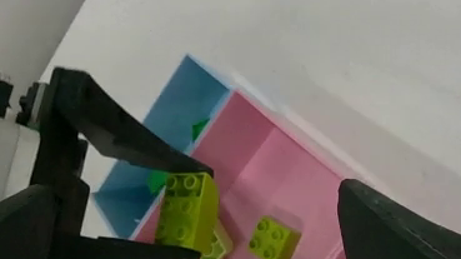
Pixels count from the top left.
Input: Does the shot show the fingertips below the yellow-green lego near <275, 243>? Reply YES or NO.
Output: NO.
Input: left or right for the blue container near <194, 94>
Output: The answer is left.
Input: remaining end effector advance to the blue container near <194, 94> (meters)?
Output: 0.250 meters in the pointing direction.
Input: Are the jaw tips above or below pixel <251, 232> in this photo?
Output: The jaw tips appear above pixel <251, 232> in the photo.
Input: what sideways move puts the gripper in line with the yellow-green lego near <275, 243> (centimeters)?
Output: I'd say 5.6 centimeters right.
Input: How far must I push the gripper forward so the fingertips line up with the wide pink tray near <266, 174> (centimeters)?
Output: 16.9 centimeters forward.
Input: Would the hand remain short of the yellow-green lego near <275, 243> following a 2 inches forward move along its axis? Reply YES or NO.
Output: YES
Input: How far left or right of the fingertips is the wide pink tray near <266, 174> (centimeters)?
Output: Should be 5.4 centimeters right.
